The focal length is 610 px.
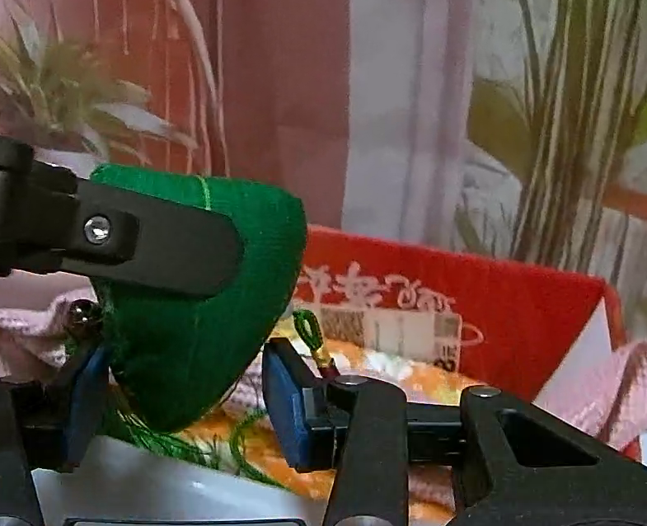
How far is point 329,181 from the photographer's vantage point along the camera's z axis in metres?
0.507

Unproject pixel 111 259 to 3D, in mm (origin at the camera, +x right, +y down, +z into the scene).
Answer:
(-35, 0, 99)

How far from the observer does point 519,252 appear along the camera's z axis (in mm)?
468

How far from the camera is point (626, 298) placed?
43.9cm

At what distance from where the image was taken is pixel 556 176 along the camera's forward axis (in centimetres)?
42.7

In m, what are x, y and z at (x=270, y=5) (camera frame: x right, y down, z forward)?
(-0.035, -0.196, 0.441)

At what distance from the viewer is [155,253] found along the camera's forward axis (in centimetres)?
10.6

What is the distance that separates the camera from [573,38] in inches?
14.68

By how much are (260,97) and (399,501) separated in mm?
452

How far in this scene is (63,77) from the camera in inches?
21.53

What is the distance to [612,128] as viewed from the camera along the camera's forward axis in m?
0.392

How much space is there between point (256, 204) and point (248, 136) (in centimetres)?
39.4

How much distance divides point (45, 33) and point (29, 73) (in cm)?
5.5

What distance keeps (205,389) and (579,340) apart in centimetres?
21.5

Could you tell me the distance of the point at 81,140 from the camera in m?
0.576

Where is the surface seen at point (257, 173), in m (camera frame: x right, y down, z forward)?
(-0.057, -0.077, 0.528)

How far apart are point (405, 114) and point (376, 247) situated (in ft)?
0.590

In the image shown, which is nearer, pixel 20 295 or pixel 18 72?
pixel 20 295

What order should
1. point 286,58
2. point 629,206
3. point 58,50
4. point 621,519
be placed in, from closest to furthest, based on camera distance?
point 621,519, point 629,206, point 286,58, point 58,50

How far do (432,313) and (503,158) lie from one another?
17.7cm

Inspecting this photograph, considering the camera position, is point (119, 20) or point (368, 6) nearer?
point (368, 6)

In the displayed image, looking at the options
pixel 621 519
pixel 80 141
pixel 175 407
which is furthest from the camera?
pixel 80 141

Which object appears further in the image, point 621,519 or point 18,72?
point 18,72
